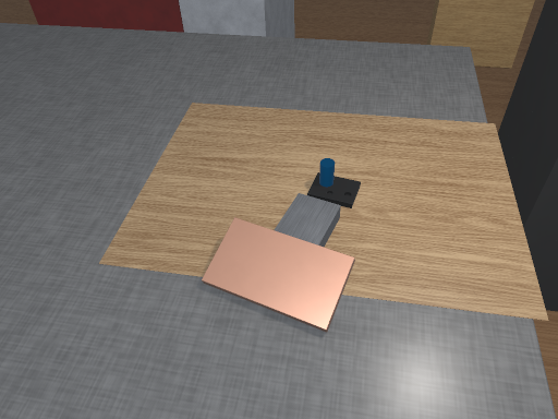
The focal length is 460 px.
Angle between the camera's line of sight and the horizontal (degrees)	44
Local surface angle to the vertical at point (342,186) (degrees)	90
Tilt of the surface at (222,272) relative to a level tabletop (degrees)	18
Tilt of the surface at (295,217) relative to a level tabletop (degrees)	0
